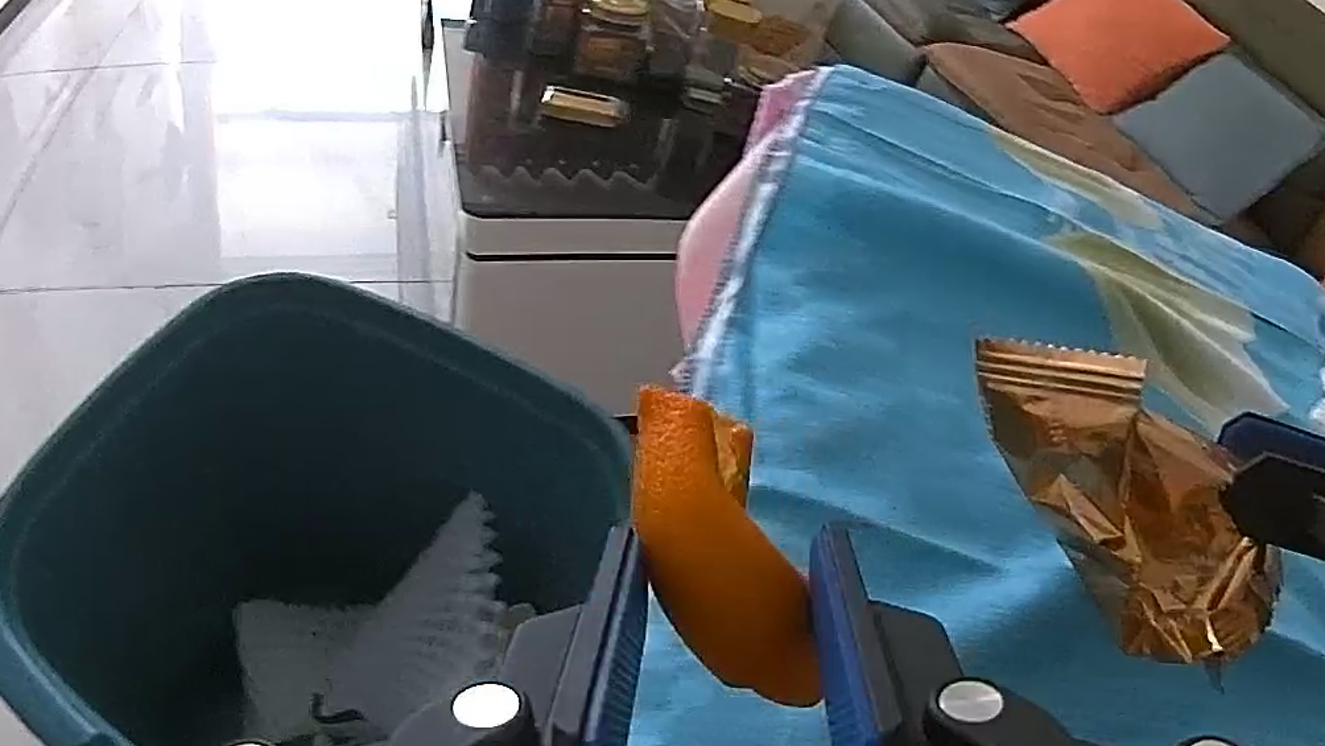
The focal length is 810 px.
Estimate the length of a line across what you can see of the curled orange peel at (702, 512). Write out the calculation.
Actual size ≈ 5.6 cm
Opposite edges: (657, 386), (769, 699)
Size in pixels = √((769 − 657)² + (699 − 386)²) = 332 px
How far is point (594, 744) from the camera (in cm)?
8.2
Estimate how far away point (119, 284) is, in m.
1.08
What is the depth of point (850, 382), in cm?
25.6
